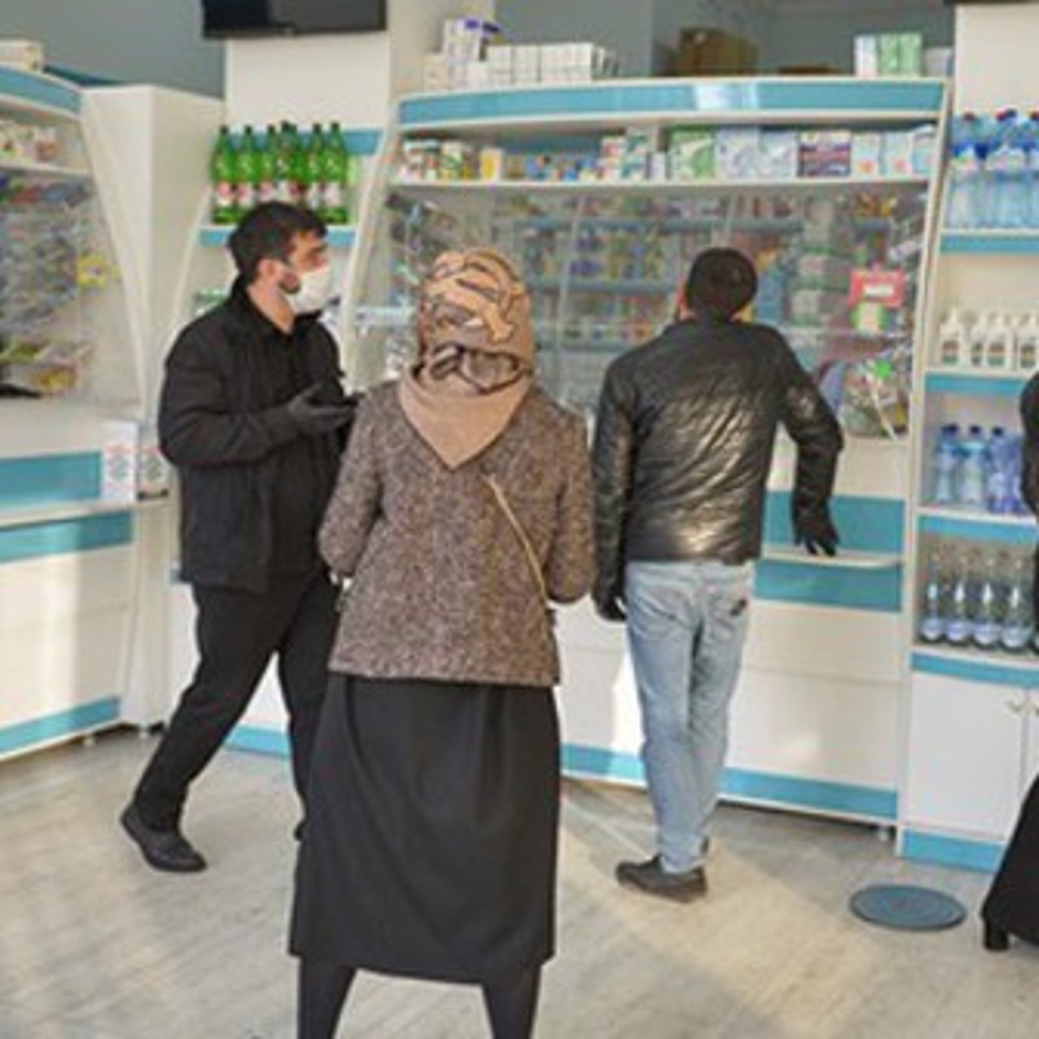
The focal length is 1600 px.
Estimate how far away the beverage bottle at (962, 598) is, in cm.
464.8
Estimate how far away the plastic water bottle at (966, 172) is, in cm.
466.0
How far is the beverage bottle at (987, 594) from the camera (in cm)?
461.7
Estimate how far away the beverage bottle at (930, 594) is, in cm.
466.8
